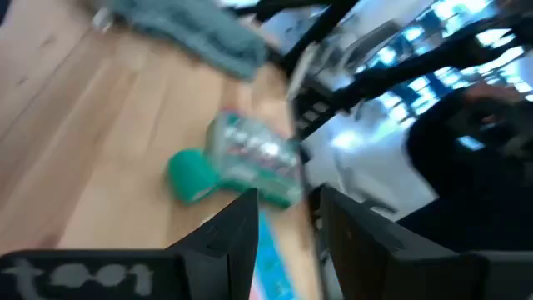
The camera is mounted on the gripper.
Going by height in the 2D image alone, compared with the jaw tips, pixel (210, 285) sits lower.
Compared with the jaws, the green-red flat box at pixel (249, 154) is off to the left.
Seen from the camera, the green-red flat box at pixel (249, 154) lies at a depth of 15.0 inches.
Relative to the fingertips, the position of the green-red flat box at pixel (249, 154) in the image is higher.
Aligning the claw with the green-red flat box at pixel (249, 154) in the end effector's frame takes 1.5 inches left and 3.0 inches down.
